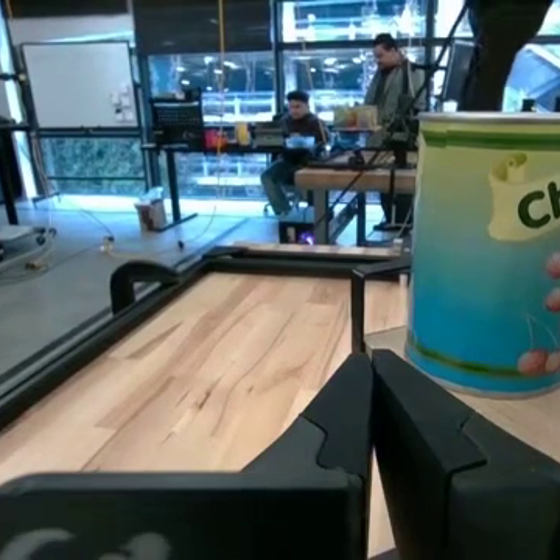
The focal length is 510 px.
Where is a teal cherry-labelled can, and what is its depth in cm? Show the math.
Position in the image: (511, 179)
Edges: (499, 396), (518, 113)
Span in pixels = √((518 − 499)² + (396 − 113)²) = 284 px
True span ≈ 9.8 cm
Depth = focal length × true span ÷ span in pixels = 510 × 9.8 ÷ 284 = 17.6 cm
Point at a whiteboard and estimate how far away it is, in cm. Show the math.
Position in the image: (78, 70)
Edges: (80, 42), (80, 126)
Span in pixels = 126 − 42 = 84 px
True span ≈ 78.4 cm
Depth = focal length × true span ÷ span in pixels = 510 × 78.4 ÷ 84 = 476.0 cm
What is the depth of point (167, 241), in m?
4.316
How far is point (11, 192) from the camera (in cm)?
414.8
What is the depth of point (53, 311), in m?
2.961
